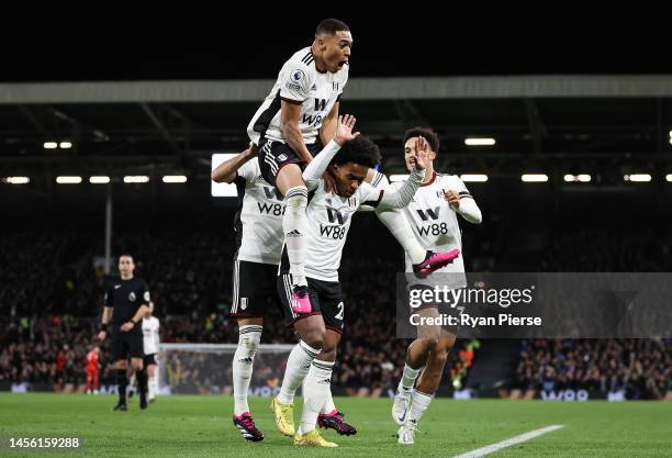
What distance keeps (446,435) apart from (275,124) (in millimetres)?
3434

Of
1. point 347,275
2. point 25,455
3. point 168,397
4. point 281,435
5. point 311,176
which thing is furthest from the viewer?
point 347,275

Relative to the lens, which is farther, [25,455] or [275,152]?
[275,152]

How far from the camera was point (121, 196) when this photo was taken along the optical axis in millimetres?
41812

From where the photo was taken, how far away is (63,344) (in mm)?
33125

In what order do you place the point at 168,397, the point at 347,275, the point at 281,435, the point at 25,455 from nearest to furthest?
the point at 25,455 < the point at 281,435 < the point at 168,397 < the point at 347,275

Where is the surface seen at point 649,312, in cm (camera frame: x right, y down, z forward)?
(823, 219, 3114)

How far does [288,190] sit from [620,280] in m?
26.2

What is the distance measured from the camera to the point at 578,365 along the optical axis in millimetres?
29828

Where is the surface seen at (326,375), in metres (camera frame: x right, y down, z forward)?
(-0.07, 1.03, 8.33)

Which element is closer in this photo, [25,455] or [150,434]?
[25,455]

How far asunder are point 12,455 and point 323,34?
362 cm

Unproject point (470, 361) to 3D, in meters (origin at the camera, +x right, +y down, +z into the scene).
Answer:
(3.46, 3.42, 30.52)

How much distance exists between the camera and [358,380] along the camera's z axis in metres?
30.5

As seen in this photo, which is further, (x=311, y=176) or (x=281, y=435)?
(x=281, y=435)

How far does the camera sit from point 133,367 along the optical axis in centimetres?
1644

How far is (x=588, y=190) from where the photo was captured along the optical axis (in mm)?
39438

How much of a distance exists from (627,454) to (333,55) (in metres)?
3.41

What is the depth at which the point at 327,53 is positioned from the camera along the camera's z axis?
8.45m

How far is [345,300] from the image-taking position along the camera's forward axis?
35.6 m

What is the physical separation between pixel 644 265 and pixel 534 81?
10.7m

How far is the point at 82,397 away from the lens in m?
23.7

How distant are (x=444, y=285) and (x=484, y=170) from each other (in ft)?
68.8
